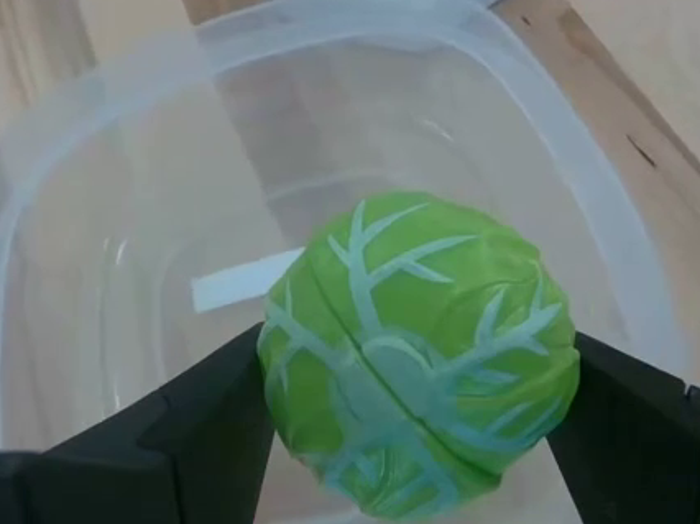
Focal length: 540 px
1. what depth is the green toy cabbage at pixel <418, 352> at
73 mm
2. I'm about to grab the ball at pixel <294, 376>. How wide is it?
48 mm
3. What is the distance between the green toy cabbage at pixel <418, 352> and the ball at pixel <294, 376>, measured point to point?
19 mm
